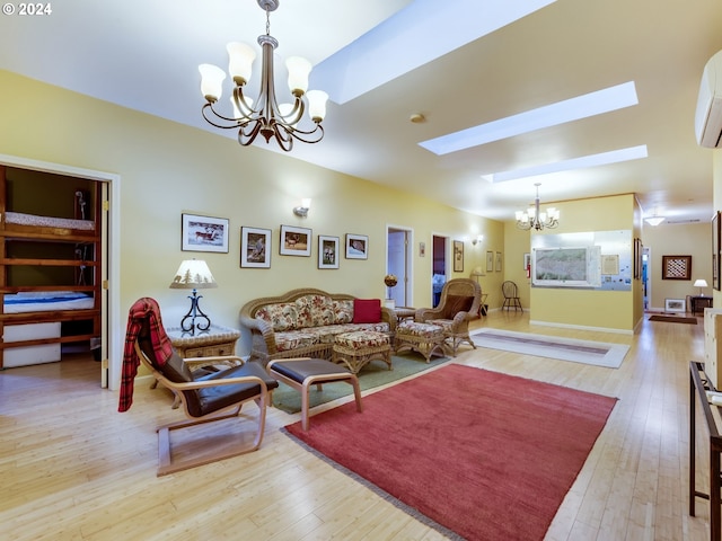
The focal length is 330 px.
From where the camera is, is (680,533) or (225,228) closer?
(680,533)

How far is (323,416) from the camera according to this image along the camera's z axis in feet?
9.29

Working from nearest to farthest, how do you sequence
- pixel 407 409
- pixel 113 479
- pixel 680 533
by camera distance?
pixel 680 533 → pixel 113 479 → pixel 407 409

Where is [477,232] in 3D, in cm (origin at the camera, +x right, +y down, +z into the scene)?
(333, -108, 933)

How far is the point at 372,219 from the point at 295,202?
1739mm

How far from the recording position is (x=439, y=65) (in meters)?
2.59

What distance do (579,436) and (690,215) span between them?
1046 cm

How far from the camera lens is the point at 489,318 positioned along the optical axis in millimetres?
8680

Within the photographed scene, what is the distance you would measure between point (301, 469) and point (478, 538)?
1082 millimetres

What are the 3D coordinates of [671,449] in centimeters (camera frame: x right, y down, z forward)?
(223, 128, 235)

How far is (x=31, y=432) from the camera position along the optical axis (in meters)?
2.50

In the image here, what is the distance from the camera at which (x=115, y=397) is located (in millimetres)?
3207

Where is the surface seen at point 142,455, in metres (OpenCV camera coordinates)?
(-1.48, 1.26, 2.21)

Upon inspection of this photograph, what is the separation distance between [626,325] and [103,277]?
870 centimetres

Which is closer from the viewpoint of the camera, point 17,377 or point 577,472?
point 577,472

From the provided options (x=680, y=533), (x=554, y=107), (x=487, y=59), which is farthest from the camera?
(x=554, y=107)

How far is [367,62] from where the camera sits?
2.97 metres

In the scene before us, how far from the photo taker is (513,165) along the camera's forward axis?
4.98 meters

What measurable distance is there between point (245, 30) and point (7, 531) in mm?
3242

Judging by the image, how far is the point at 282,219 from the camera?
4773 mm

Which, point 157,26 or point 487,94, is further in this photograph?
point 487,94

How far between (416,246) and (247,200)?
394cm

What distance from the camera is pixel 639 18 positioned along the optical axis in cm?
210
